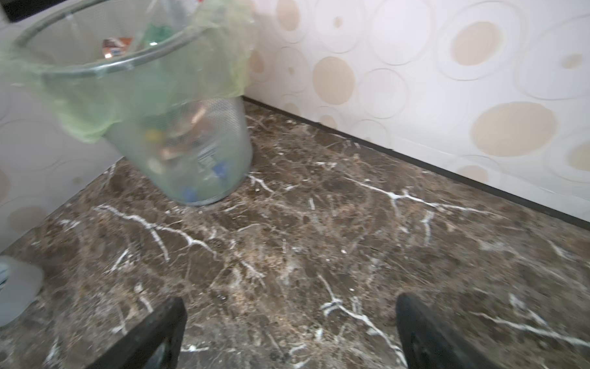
Operator: In this picture, how far from the camera is the spot at pixel <211, 33> in millimeters? Roughly is fine. Spell it out.
Robot: Two hundred forty-four millimetres
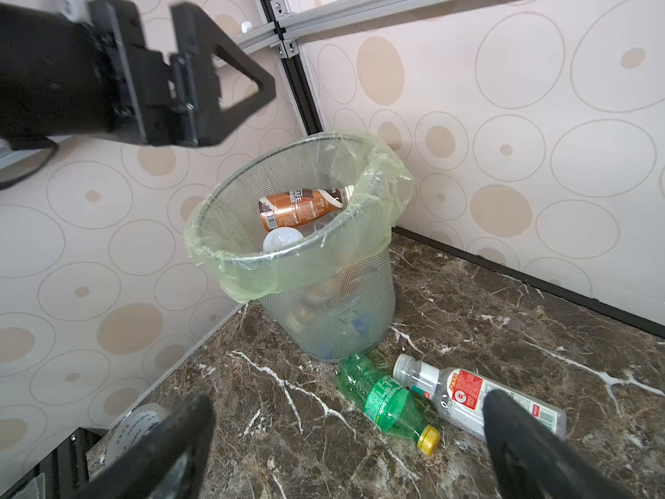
Operator: In this picture, how far from the camera is the spot at pixel <508, 295> in millimeters? Roughly is fine. Spell it out.
Robot: Four hundred seventy-seven millimetres
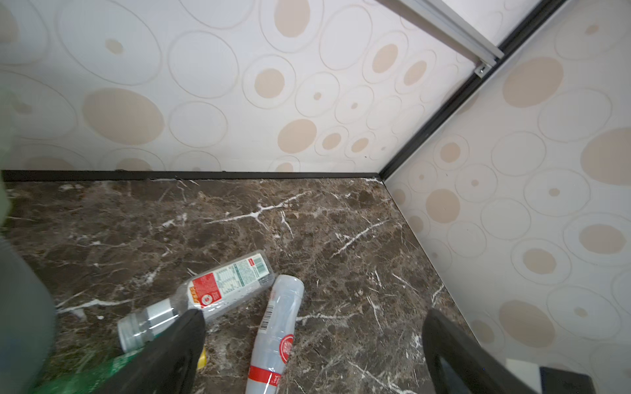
Operator: In this picture, how far from the camera is the spot at pixel <180, 276> in millimeters? Roughly is fine. Spell it out.
Robot: Three hundred sixty-four millimetres
